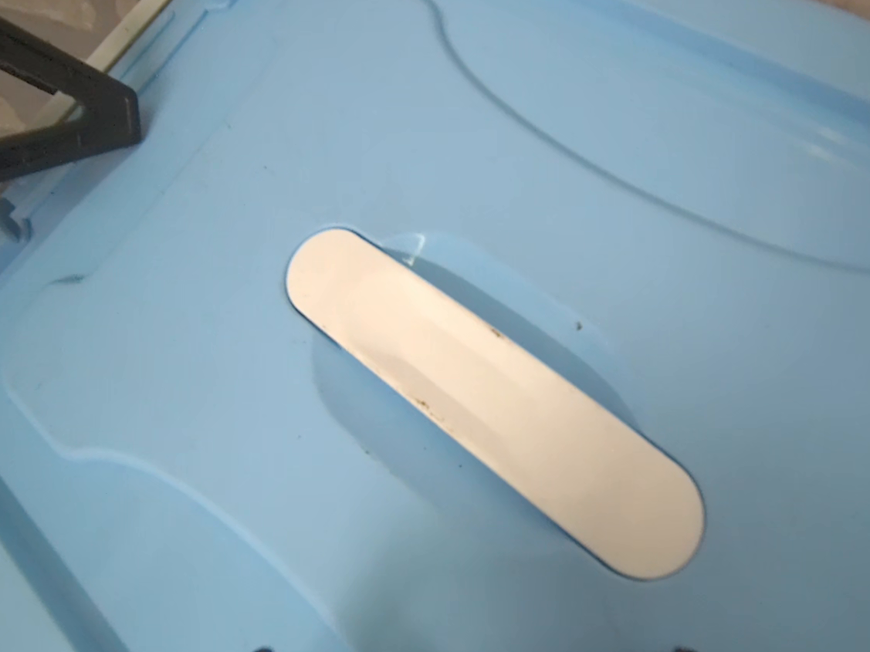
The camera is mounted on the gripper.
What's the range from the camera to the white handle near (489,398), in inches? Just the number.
4.5

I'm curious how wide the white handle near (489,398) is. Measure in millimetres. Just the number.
24

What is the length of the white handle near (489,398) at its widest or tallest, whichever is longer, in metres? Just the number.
0.111

